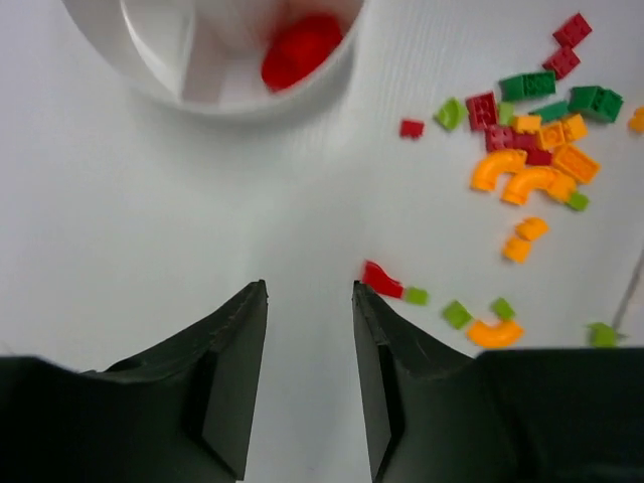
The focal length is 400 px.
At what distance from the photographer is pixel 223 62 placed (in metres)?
0.25

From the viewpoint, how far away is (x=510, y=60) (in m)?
0.27

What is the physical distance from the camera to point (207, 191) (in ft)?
0.93

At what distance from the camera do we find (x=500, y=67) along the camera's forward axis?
0.893 ft

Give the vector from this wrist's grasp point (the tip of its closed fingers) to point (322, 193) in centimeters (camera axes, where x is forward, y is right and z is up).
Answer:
(13.8, 0.4, 5.4)

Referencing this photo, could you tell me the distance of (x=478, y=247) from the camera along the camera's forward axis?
11.76 inches

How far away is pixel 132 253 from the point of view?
0.956ft

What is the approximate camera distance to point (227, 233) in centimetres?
29.1

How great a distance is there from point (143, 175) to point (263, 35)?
5.08 inches

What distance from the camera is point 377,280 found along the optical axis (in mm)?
292

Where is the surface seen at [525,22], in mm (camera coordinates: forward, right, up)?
(267, 137, 150)

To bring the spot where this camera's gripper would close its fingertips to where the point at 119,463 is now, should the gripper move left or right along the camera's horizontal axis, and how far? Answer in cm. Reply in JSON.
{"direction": "left", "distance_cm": 2.0}

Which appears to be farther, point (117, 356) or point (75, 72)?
point (117, 356)

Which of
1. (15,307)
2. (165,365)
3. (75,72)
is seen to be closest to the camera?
(165,365)

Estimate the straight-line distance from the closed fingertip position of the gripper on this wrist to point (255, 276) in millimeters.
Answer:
156

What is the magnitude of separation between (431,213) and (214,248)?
16.2cm

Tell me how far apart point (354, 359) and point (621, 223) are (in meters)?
0.23

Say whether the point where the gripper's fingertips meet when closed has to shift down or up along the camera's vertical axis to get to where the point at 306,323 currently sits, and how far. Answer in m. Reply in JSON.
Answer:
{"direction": "down", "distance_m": 0.045}

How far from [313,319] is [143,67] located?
0.674 ft

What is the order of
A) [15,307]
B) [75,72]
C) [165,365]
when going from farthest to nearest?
[15,307] → [75,72] → [165,365]

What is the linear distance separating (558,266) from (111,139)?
0.34 metres

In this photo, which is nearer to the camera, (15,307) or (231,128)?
(231,128)

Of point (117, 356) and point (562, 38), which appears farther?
point (117, 356)

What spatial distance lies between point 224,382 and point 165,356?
0.01 m

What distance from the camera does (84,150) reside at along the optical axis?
10.83 inches

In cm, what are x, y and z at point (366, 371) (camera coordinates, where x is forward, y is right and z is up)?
(10.3, 1.1, -3.4)

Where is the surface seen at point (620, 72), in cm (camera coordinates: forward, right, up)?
(27.5, 20.7, 11.9)
